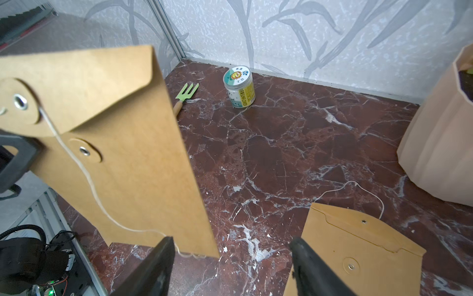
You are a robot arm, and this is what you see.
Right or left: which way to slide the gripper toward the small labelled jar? Right, I think.
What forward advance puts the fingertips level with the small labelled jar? About 446 millimetres, forward only.
